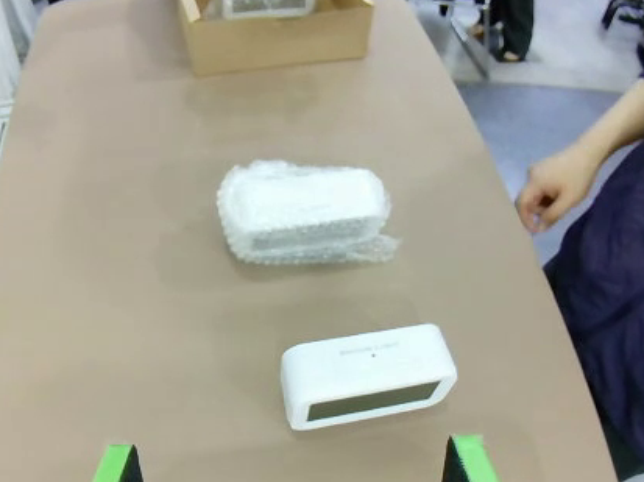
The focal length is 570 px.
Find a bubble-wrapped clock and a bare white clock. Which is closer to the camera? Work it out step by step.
Bubble-wrapped clock: at (303, 212), depth ≈ 49.6 cm
Bare white clock: at (368, 376), depth ≈ 42.3 cm
Compare the depths: 42.3 < 49.6
Answer: bare white clock
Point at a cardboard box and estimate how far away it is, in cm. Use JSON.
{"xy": [226, 41], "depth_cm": 67.1}
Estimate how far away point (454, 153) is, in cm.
65.6
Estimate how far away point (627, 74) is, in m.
2.367
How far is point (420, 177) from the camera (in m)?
0.632
